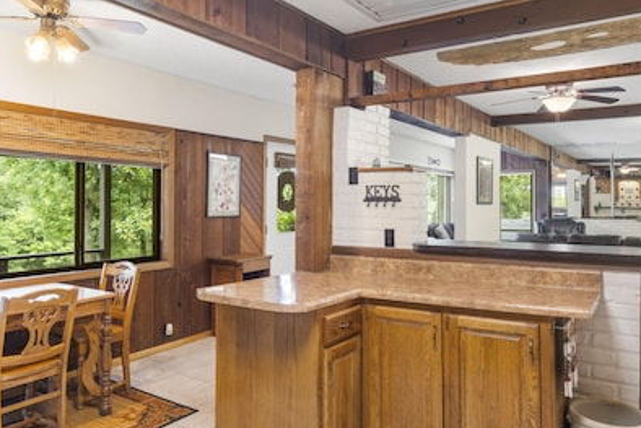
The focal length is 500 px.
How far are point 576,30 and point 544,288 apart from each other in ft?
6.46

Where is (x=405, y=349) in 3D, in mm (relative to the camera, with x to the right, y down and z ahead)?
(426, 668, 2536)

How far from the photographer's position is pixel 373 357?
262cm

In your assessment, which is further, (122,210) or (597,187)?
(597,187)

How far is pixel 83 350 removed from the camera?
3.44 m

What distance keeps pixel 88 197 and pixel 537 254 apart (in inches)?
144

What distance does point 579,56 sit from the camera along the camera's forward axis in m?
4.21

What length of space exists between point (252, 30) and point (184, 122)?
7.41 feet

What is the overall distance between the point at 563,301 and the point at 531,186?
9364 millimetres

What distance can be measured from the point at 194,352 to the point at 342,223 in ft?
6.98

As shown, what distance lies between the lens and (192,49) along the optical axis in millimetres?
3938

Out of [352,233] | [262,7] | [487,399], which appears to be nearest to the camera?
[487,399]

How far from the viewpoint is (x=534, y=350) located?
2.21 meters

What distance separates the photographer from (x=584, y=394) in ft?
8.66

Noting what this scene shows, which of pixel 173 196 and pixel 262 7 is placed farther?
pixel 173 196

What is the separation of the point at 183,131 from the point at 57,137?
121 centimetres

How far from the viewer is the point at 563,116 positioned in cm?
667

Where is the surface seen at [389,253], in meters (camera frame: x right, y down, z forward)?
(0.46, 0.25, 3.32)

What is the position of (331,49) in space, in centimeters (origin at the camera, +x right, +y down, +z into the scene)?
(8, -117, 350)

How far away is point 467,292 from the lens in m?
2.58

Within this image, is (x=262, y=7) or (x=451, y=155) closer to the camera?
(x=262, y=7)

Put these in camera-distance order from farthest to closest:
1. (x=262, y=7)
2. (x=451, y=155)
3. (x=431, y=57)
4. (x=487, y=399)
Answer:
1. (x=451, y=155)
2. (x=431, y=57)
3. (x=262, y=7)
4. (x=487, y=399)

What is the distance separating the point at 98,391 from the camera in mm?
3435
